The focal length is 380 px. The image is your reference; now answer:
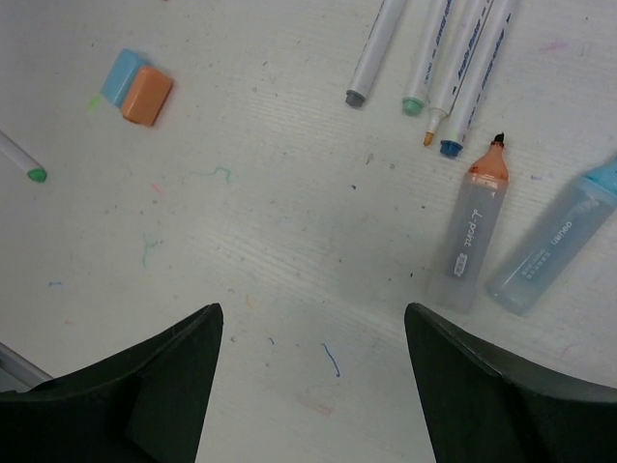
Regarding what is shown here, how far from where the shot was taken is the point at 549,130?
0.676 feet

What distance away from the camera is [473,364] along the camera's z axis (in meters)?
0.087

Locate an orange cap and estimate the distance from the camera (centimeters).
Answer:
(146,94), 28.0 centimeters

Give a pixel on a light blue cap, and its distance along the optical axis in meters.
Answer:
(122, 76), 0.284 meters

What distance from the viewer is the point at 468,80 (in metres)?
0.210

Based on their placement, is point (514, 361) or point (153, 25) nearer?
point (514, 361)

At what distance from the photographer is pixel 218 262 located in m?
0.281

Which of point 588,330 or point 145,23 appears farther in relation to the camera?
point 145,23

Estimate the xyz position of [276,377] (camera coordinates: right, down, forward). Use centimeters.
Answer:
(-2.3, 10.3, 26.8)

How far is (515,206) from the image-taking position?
0.213 m

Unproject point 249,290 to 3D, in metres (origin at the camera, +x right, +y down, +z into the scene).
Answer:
(-0.042, 0.042, 0.273)

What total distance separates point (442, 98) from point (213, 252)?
0.608ft

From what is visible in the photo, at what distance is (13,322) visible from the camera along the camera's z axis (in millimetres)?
360

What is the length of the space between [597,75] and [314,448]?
284mm

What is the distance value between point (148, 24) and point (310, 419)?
0.318 meters

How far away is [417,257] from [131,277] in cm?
22.6

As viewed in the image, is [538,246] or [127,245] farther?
[127,245]

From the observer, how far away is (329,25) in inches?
9.73

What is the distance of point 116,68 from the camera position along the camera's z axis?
0.940ft
